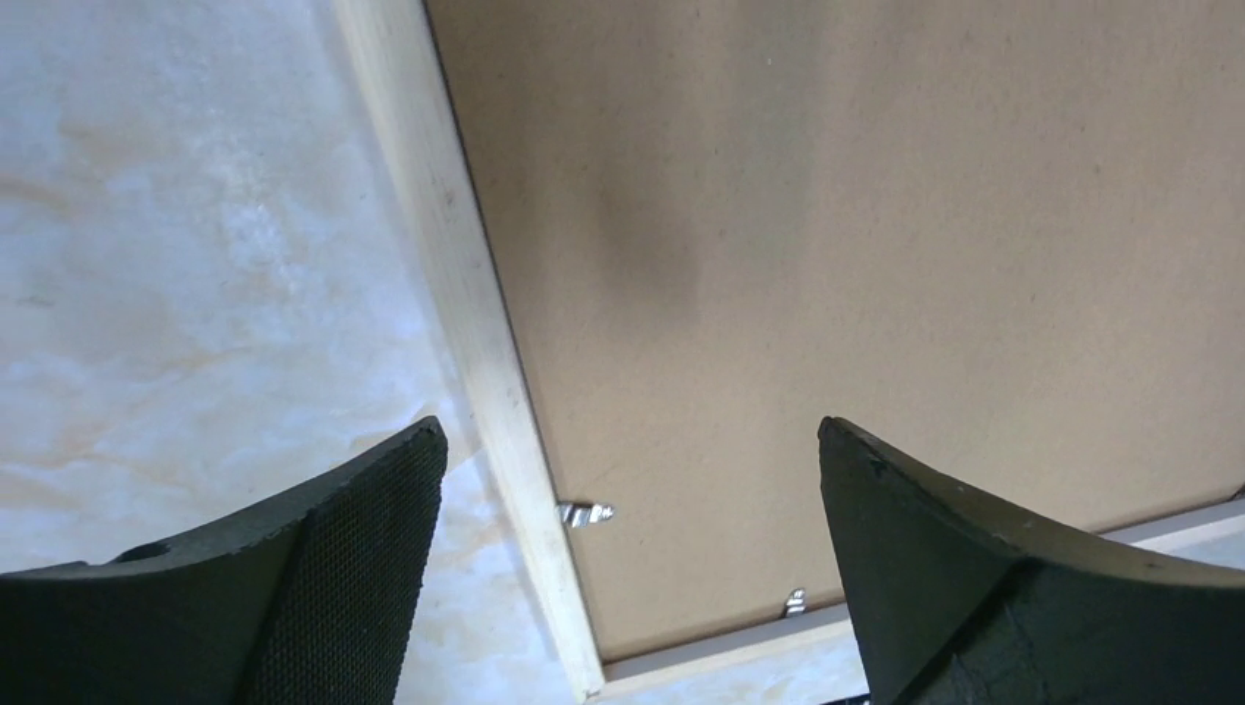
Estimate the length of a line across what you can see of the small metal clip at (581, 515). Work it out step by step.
Actual span ≈ 2.0 cm
Edge pixels: (560, 515), (612, 515)
Span in pixels = 612 - 560 = 52 px
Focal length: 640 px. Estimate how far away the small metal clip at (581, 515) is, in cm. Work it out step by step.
Distance = focal length × actual span / span in pixels = 640 × 2.0 / 52 = 24.6 cm
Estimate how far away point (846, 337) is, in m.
0.21
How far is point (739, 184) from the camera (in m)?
0.17
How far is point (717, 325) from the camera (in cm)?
19.9
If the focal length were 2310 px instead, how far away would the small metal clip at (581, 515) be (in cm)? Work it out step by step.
Distance = focal length × actual span / span in pixels = 2310 × 2.0 / 52 = 88.8 cm
